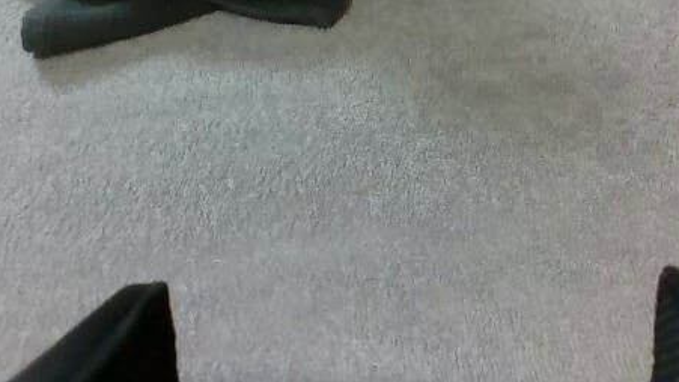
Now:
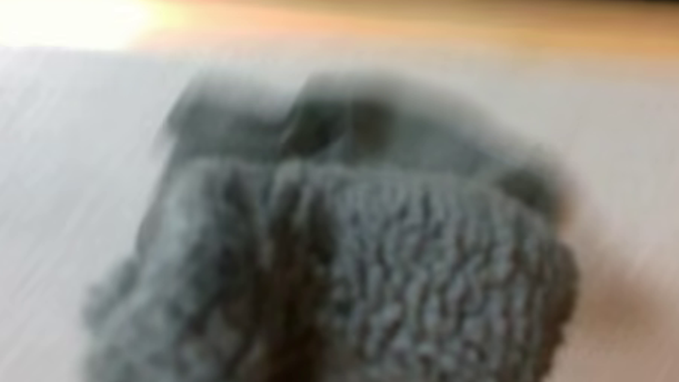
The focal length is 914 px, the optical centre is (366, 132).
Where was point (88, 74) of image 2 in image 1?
out of view
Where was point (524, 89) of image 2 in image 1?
out of view
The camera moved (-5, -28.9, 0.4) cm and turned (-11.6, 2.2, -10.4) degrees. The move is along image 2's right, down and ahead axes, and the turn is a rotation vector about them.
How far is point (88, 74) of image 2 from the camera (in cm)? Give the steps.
In image 1: out of view, so can't triangulate
Depth ≈ 63.3 cm
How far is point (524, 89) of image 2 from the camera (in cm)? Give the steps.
In image 1: out of view, so can't triangulate
Depth ≈ 61.5 cm
